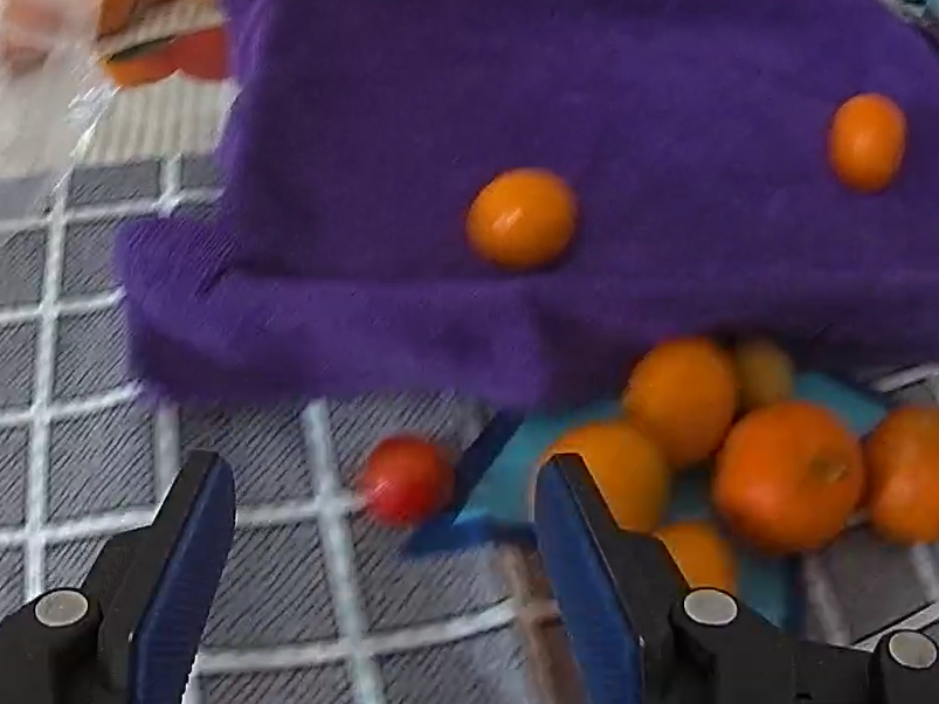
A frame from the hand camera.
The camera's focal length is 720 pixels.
I'm wondering whether the small red fruit at pixel (406, 477) is less wide than 5.3 centimeters. (yes/no) -> yes
Please give distance of the purple towel at pixel (573, 130) from the small red fruit at pixel (406, 477). Answer in a sentence. -> From the purple towel at pixel (573, 130) to the small red fruit at pixel (406, 477) it is 16.6 centimeters.
